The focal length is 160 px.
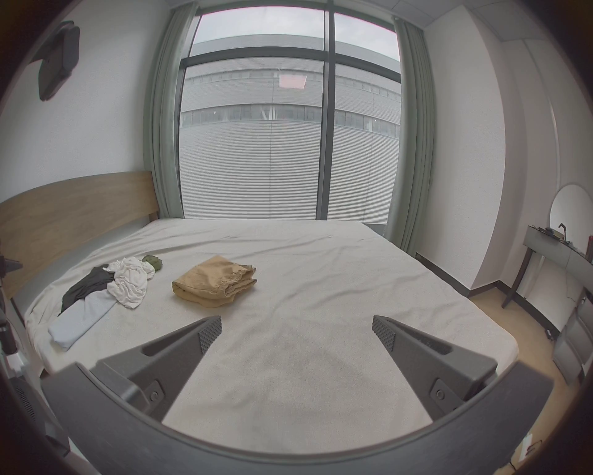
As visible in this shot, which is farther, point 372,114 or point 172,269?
point 372,114

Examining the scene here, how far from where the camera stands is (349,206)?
148.2cm

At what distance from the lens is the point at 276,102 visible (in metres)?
1.184

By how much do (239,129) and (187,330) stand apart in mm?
1629

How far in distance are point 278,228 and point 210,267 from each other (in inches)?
25.31

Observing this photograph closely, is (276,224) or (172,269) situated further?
(276,224)

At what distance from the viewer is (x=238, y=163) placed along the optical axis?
1.347 metres

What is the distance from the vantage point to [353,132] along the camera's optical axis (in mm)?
1241

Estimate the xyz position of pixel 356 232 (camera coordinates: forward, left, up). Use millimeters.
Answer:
(1152, -455, 44)

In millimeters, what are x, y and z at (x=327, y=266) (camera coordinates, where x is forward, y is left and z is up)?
(689, -141, -123)

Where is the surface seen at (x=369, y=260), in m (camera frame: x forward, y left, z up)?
(0.748, -0.368, -0.110)

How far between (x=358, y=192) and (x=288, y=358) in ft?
4.808

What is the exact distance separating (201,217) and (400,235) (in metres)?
1.999

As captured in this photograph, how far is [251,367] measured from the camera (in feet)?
0.908

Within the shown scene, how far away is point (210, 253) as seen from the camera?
740 mm

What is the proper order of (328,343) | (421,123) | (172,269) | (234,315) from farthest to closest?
(421,123) → (172,269) → (234,315) → (328,343)

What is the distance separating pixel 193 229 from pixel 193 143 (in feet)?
2.870

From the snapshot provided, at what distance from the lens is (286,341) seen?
1.130ft

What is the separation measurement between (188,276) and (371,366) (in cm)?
59.4

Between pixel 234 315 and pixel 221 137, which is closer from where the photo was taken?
pixel 234 315

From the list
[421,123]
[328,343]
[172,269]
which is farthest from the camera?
[421,123]

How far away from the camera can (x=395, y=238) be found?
4.785 feet

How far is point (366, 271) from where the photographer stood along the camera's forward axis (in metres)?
0.659
